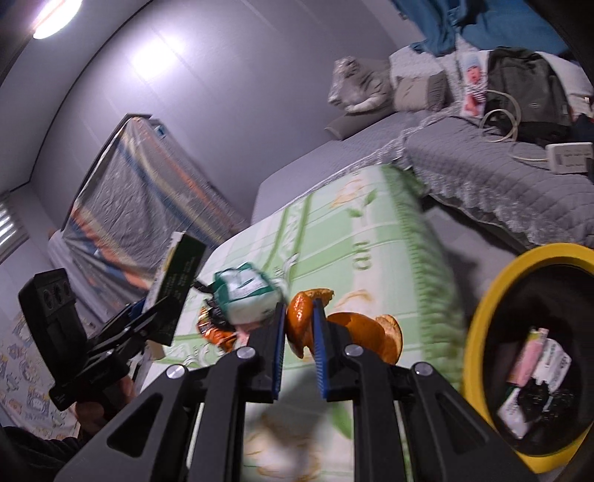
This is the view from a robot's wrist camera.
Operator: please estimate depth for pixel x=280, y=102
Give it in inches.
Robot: 64.3 in.
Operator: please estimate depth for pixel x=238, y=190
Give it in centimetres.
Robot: 199.5 cm.
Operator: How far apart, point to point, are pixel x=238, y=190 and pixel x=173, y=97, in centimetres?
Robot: 111.8 cm.
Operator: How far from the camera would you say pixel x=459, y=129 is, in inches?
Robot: 26.9 in.
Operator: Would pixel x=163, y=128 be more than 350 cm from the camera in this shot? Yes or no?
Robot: No.
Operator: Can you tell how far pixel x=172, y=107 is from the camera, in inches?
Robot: 59.2 in.
